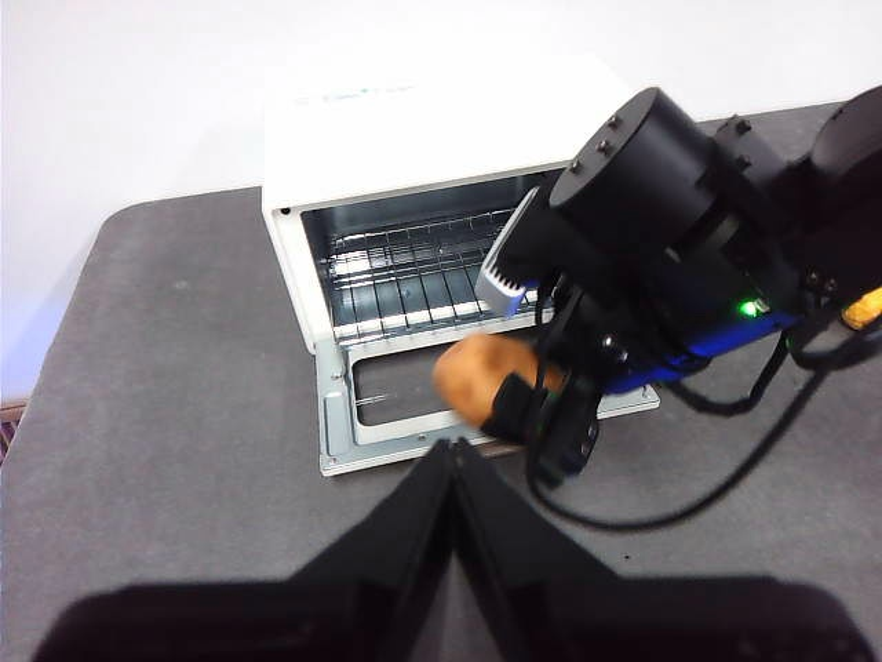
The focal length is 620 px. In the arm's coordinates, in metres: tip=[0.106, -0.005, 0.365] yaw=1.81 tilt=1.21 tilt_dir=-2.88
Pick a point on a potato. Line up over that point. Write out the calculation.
Potato: pixel (484, 375)
Spot straight below the gripper: below the picture
Gap right in the picture ≈ 0.008 m
Gap up in the picture ≈ 0.186 m
Picture right, in the arm's axes = (cos(yaw), sin(yaw)) = (cos(1.81), sin(1.81)) = (-0.237, 0.972)
Picture up, in the arm's axes = (-sin(yaw), cos(yaw)) = (-0.972, -0.237)
Move = gap right · picture right + gap up · picture up = 0.008 · (-0.237, 0.972) + 0.186 · (-0.972, -0.237) = (-0.183, -0.036) m
Goal = tip + move = (0.106, -0.005) + (-0.183, -0.036) = (-0.077, -0.041) m
Distance to move = √((-0.183)² + (-0.036)²) = 0.187 m
Lined up already (within 0.02 m)? 0.187 ≥ 0.02, so no
